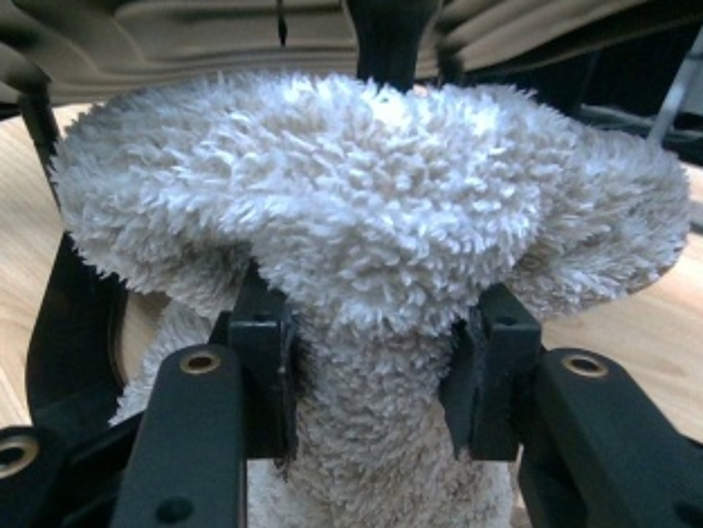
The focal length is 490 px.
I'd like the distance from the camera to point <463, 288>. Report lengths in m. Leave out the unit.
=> 0.083
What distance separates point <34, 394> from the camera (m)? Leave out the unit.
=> 0.219
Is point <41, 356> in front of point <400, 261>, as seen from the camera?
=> No.
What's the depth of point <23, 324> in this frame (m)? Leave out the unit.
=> 0.260
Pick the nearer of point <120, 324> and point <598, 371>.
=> point <598, 371>
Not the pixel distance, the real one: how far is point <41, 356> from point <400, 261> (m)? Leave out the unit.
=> 0.235
